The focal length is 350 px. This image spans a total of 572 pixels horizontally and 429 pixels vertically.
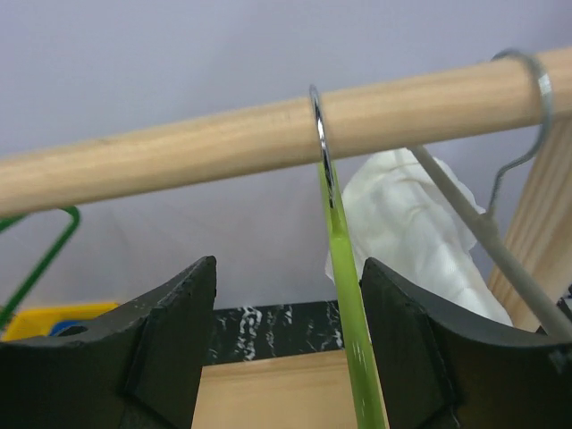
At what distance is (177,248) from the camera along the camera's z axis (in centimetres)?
60.4

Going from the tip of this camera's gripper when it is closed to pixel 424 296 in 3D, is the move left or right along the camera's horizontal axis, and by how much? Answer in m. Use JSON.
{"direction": "right", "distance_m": 0.040}

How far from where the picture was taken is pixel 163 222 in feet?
1.827

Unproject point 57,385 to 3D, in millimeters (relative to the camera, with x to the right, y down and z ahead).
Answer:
(-36, 26, 53)

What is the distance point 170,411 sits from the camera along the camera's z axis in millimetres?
93

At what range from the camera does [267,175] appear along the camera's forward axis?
1.583 ft

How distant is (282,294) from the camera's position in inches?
27.98

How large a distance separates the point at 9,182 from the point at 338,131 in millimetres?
140

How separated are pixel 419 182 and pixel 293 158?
195 millimetres

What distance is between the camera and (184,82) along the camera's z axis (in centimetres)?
38.5

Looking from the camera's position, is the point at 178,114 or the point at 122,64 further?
the point at 178,114

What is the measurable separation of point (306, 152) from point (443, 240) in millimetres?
159

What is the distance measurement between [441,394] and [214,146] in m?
0.110

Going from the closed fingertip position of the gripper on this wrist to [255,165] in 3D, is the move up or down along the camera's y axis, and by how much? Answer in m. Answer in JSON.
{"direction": "up", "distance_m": 0.040}

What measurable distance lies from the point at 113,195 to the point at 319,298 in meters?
0.615

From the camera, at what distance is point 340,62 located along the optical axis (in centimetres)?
36.7

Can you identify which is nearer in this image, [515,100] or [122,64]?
[515,100]

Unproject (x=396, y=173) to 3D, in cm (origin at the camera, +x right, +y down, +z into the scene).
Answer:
(9.5, -3.9, 31.1)

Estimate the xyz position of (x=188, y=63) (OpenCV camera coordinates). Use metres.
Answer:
(-0.108, -0.165, 0.369)

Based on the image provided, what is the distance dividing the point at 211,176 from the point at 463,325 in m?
0.105

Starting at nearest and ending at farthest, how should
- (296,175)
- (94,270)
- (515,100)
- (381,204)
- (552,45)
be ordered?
1. (515,100)
2. (381,204)
3. (552,45)
4. (296,175)
5. (94,270)

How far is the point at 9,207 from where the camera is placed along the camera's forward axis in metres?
0.153

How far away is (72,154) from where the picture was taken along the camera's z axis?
14.6 cm

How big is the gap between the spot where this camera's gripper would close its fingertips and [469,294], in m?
0.135

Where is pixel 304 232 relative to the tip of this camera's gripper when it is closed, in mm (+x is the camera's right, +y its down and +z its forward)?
(26, 4, 419)

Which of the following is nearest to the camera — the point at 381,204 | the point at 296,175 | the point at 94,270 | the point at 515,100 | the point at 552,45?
the point at 515,100

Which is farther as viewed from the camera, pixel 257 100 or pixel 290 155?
pixel 257 100
